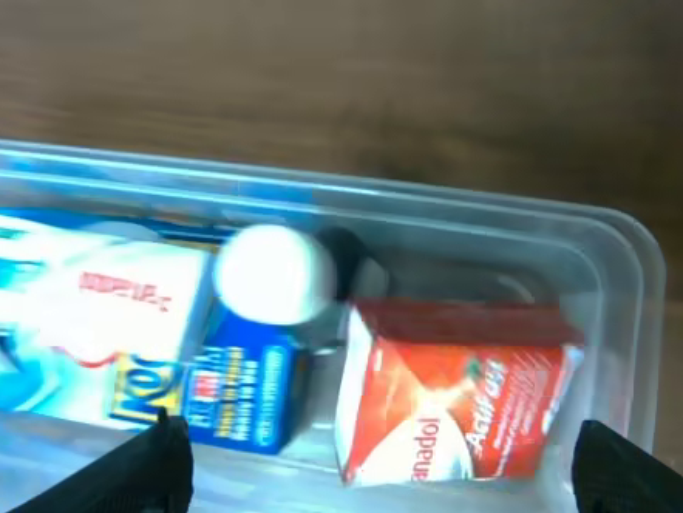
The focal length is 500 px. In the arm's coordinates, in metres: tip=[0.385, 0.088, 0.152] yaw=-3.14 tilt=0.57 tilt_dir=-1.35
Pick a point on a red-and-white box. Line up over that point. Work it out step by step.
Red-and-white box: at (456, 387)
Going straight down, the gripper lands at: (417, 402)
Gap right in the picture ≈ 0.014 m
Gap up in the picture ≈ 0.006 m
Picture right, in the arm's axes = (cos(yaw), sin(yaw)) = (cos(-3.14), sin(-3.14)) = (-1.000, -0.002)
Picture up, in the arm's axes = (-sin(yaw), cos(yaw)) = (0.002, -1.000)
Move = gap right × picture right + gap up × picture up = 0.014 × (-1.000, -0.002) + 0.006 × (0.002, -1.000) = (-0.014, -0.006) m
Goal = tip + move = (0.385, 0.088) + (-0.014, -0.006) = (0.371, 0.082) m
Length of the move = √((-0.014)² + (-0.006)²) = 0.015 m
Lined up already (within 0.02 m)? 0.015 < 0.02, so yes
